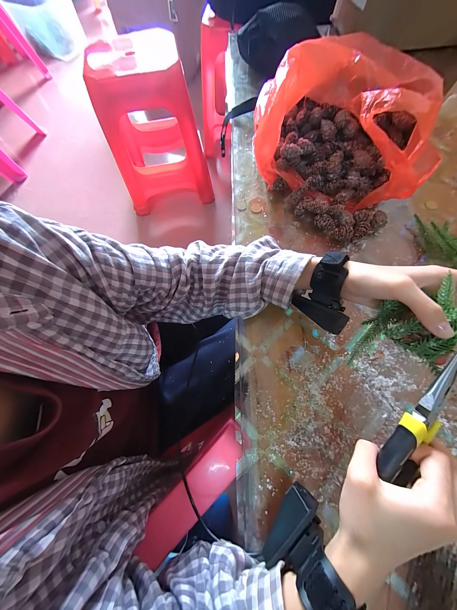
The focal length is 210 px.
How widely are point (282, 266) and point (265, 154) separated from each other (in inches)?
9.92

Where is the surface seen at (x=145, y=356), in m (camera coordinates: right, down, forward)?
(-0.115, 0.071, 0.285)

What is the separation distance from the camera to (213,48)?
85.6 centimetres

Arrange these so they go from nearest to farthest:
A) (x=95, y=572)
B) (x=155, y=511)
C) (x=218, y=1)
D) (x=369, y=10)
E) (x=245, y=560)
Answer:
(x=95, y=572) < (x=245, y=560) < (x=155, y=511) < (x=369, y=10) < (x=218, y=1)

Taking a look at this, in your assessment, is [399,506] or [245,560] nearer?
[399,506]

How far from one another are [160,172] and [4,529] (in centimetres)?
105.1

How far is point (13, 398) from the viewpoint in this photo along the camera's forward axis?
0.175 metres

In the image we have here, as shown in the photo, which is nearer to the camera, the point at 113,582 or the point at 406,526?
the point at 406,526

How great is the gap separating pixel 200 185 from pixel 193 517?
1143mm

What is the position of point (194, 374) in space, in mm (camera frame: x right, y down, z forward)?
(-61, 128, 377)

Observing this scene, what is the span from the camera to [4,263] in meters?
0.159

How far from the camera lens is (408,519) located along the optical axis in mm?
151

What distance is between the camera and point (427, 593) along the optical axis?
0.685 ft

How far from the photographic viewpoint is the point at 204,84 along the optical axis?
0.965 metres

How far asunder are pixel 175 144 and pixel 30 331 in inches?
47.48

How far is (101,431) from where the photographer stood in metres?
0.229

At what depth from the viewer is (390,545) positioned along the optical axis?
0.512 ft

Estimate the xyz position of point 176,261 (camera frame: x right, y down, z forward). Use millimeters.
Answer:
(-70, -59, 281)

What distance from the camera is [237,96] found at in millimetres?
496

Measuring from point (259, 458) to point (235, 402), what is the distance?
7.0 cm

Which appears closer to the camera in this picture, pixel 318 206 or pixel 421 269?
pixel 421 269

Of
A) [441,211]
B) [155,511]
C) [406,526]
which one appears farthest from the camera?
[441,211]

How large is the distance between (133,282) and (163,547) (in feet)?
1.136
